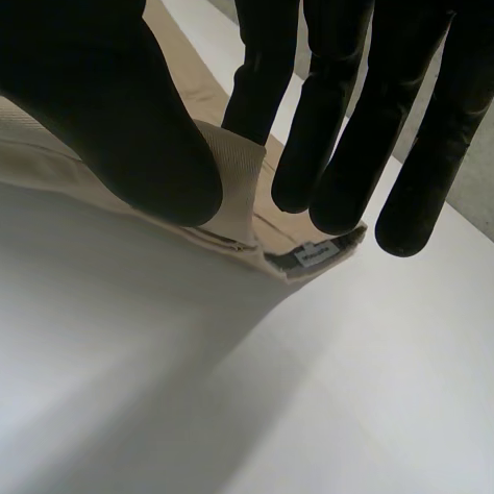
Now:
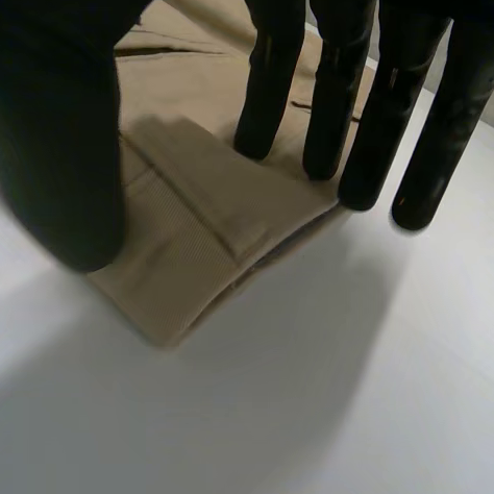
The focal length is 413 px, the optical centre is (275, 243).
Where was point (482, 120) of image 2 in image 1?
[464, 216]
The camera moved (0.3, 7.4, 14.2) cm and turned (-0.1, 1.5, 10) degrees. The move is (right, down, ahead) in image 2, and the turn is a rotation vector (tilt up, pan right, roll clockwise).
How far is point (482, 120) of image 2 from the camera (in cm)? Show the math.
Match in image 1: (464, 216)
Lens distortion: small
Without the rotation = (464, 216) rotated by (0.1, -1.5, -10) degrees = (444, 184)
Parallax in y = 184 − 120 = 64 px
Pixels from centre = 184 − 243 = -59 px
Depth = (focal length × move down − pixels from centre × move ahead) / parallax = (413 × 7.4 − (-59) × 14.2) / 64 = (3056.2 − (-837.8)) / 64 = 3894 / 64 = 60.8 cm
